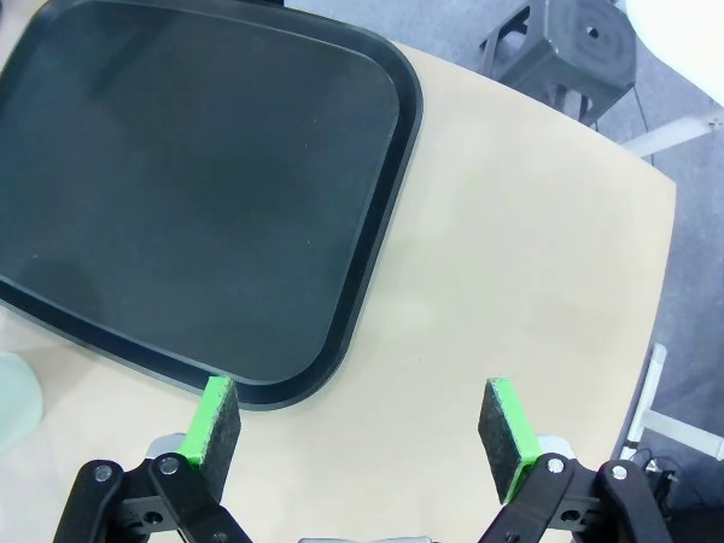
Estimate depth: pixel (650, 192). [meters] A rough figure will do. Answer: approximately 0.31 meters
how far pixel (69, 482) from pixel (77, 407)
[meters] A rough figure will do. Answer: approximately 0.07 meters
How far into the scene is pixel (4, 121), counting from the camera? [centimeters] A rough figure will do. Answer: approximately 26 centimeters
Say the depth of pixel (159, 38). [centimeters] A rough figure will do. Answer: approximately 27 centimeters
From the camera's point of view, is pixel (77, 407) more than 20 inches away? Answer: no
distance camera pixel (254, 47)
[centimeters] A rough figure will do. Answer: approximately 28 centimeters
